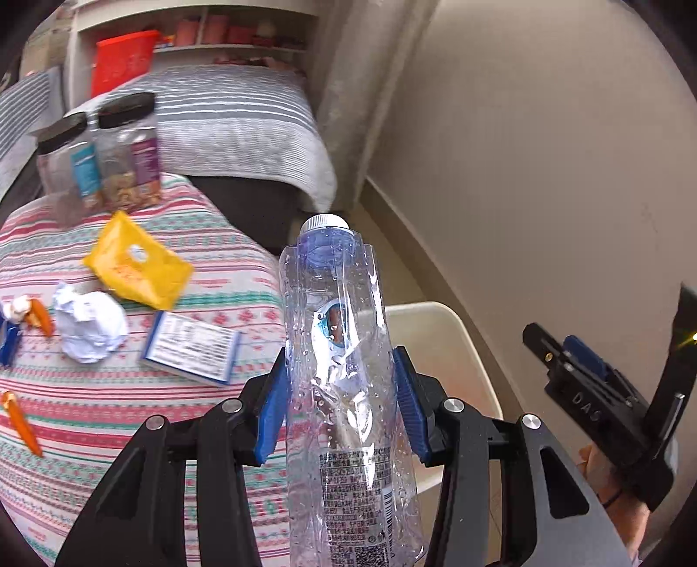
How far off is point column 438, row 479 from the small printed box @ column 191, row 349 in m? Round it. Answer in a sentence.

The direct distance between the small printed box @ column 191, row 349 and point column 438, row 479 works out to 0.28 m.

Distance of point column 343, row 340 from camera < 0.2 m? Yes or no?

Yes

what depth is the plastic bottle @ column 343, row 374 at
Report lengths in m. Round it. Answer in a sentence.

Along the camera's viewing axis, the plastic bottle @ column 343, row 374 is 0.10 m out.

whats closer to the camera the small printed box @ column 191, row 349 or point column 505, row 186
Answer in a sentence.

Between the small printed box @ column 191, row 349 and point column 505, row 186, the one that comes first in depth is the small printed box @ column 191, row 349.

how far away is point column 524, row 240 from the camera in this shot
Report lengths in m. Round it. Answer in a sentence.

The estimated depth of point column 524, row 240 from the camera is 0.49 m.

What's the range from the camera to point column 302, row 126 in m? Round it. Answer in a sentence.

Along the camera's viewing axis, point column 302, row 126 is 0.41 m out.

